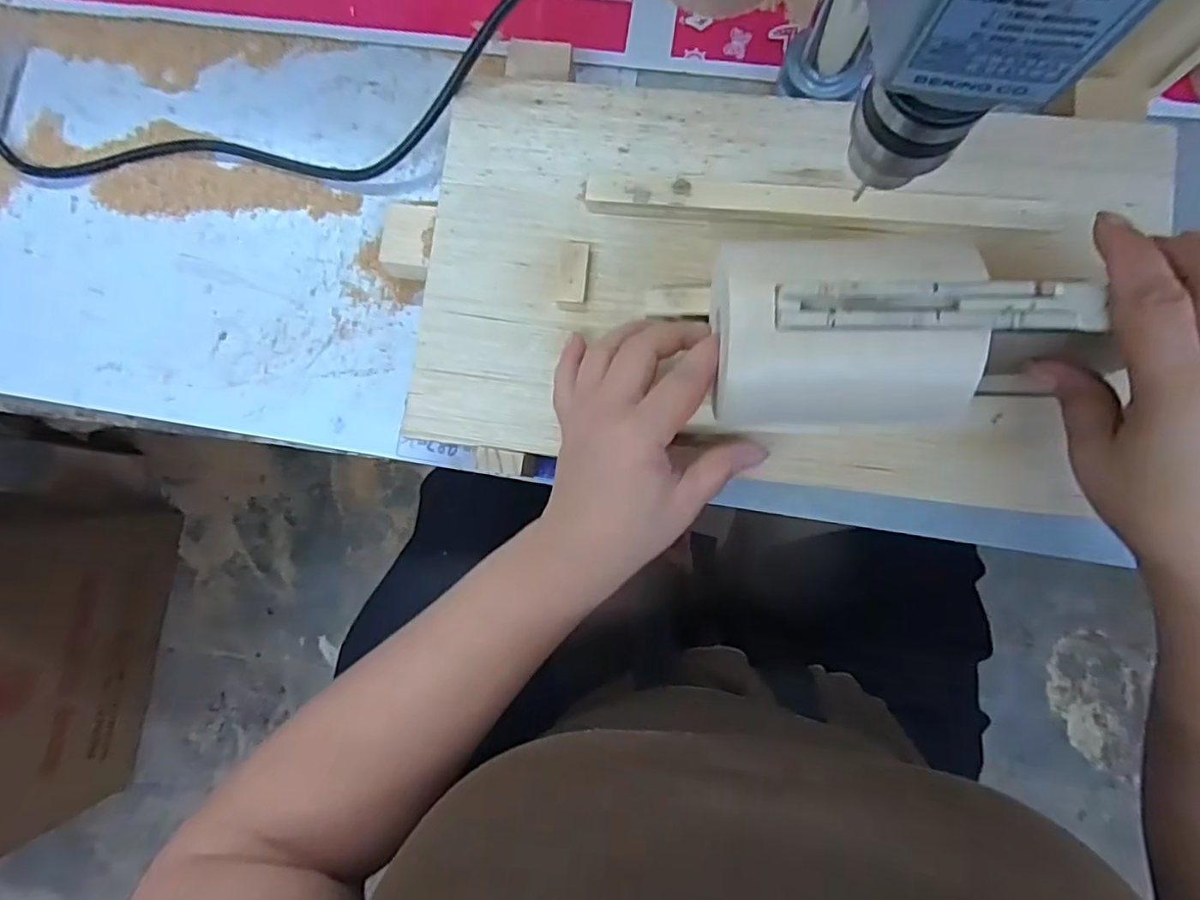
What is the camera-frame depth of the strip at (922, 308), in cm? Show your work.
Edge pixels: (775, 304), (1107, 308)
True size across the view: about 12.8 cm
Size in the image = sqrt((1107 - 775)^2 + (308 - 304)^2) = 332 px
Focal length: about 620 px
Depth = focal length * true size / size in the image = 620 * 12.8 / 332 = 23.9 cm
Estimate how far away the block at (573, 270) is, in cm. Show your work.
Edge pixels: (576, 241), (570, 306)
True size across the view: about 3.5 cm
Size in the image = sqrt((576 - 570)^2 + (306 - 241)^2) = 65 px
Depth = focal length * true size / size in the image = 620 * 3.5 / 65 = 33.4 cm
